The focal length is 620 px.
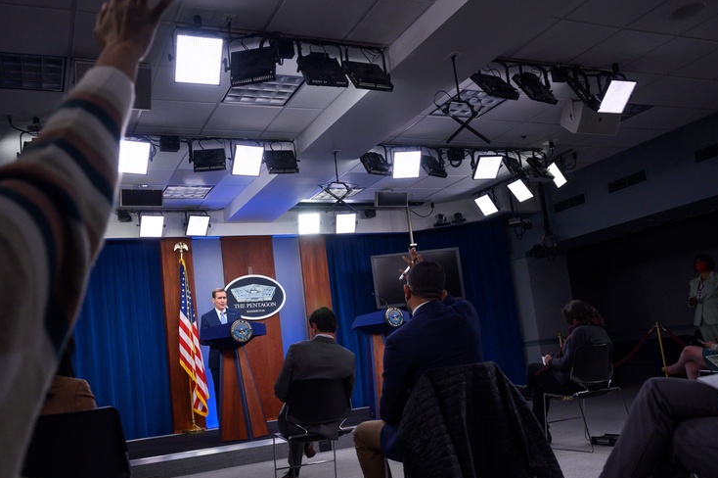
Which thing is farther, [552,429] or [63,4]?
[552,429]

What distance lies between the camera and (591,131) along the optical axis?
634 centimetres

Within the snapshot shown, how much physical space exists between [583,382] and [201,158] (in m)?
4.18

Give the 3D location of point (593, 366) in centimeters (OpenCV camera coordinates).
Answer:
(191, 105, 515)

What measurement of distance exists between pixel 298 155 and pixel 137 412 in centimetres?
445

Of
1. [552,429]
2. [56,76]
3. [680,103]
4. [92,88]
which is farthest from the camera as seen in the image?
[680,103]

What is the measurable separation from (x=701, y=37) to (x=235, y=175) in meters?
4.82

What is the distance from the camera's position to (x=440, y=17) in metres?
4.57

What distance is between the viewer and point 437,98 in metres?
6.38

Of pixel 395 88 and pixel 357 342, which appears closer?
pixel 395 88

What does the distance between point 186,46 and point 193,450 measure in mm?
4319

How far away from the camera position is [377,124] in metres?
6.22

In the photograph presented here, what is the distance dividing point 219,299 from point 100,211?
8.28 metres

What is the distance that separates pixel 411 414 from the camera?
255 centimetres

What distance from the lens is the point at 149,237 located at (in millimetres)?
8979

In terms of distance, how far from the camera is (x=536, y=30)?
5328 mm

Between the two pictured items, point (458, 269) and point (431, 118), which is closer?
point (431, 118)

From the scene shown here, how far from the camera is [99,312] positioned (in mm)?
8543

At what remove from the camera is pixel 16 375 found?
0.39 meters

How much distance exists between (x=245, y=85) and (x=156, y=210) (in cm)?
514

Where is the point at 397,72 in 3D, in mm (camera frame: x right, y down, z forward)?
(309, -1360, 5186)

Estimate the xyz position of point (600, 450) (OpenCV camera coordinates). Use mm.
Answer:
(1927, 1695, 5022)

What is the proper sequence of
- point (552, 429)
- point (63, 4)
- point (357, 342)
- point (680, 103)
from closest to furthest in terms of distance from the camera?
point (63, 4)
point (552, 429)
point (680, 103)
point (357, 342)
